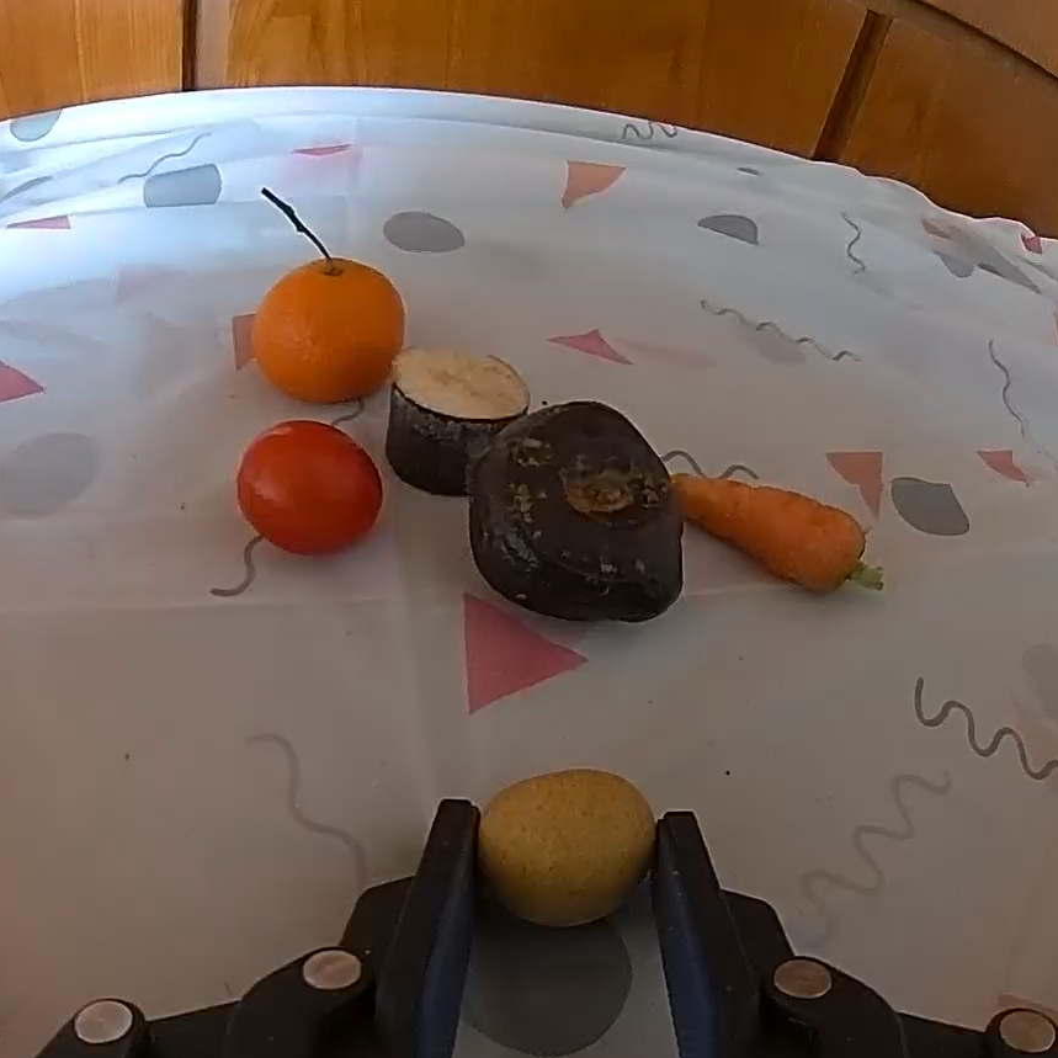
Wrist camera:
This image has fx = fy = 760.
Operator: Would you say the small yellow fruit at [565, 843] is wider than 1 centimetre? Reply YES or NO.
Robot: YES
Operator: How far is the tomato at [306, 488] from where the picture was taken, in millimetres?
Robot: 140 millimetres
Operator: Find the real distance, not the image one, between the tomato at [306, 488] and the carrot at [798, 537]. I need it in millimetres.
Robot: 109 millimetres
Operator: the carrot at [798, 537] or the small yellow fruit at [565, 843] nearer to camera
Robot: the small yellow fruit
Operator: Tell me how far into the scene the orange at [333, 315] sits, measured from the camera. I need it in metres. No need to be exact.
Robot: 0.17 metres
